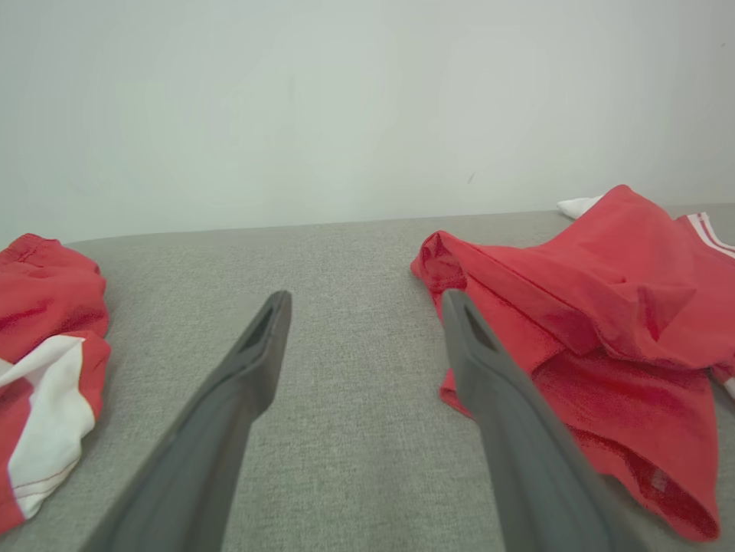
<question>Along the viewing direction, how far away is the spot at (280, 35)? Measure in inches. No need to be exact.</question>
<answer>~18 in</answer>
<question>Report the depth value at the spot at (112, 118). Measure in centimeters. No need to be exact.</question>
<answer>~47 cm</answer>
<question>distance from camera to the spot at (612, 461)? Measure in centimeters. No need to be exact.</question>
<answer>~17 cm</answer>
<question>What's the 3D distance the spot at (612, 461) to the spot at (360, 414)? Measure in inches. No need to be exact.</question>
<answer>~5 in</answer>
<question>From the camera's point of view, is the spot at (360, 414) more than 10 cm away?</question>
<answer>Yes</answer>
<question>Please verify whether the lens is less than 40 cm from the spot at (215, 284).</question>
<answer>Yes</answer>
